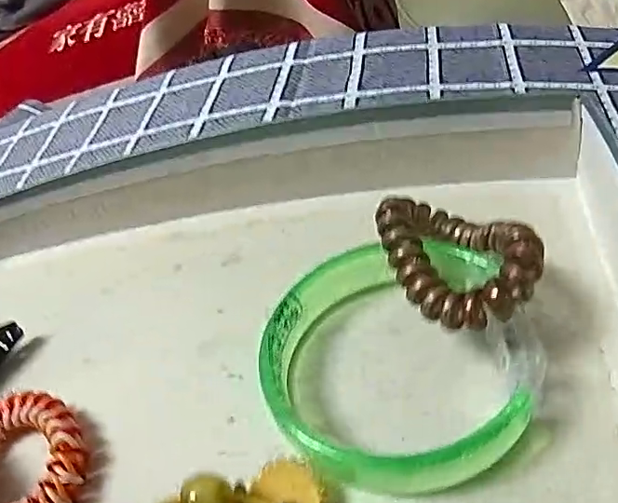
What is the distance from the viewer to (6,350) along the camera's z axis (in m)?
0.195

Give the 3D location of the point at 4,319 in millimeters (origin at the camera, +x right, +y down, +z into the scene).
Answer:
(-128, 22, 217)

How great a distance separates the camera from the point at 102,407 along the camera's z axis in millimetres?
168

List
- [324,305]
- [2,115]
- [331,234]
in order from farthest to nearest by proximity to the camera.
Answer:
[2,115]
[331,234]
[324,305]

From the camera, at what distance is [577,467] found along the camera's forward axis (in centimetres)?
12.0

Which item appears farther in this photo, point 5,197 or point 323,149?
point 5,197

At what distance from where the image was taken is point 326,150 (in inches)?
7.94

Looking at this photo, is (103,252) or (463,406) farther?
(103,252)

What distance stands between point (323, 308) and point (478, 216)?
0.207ft

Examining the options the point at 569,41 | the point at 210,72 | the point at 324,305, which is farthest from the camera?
the point at 210,72

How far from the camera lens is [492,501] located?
11.9 centimetres

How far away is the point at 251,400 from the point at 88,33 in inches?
36.89

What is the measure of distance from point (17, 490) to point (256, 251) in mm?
113

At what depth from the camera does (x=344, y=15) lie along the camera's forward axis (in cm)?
75.5

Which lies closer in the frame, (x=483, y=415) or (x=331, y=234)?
(x=483, y=415)

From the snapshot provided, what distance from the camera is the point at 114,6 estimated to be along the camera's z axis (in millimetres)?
923

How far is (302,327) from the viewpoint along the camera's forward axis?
0.539 feet

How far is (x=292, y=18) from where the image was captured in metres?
0.780

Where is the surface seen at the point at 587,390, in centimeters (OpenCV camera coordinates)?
(7.3, 3.3, 13.4)

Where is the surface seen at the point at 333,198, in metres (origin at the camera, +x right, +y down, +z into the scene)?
(0.009, -0.020, 0.211)

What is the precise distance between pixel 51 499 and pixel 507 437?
0.123m

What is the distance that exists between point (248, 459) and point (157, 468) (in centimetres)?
2.7

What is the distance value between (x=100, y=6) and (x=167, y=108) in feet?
2.636
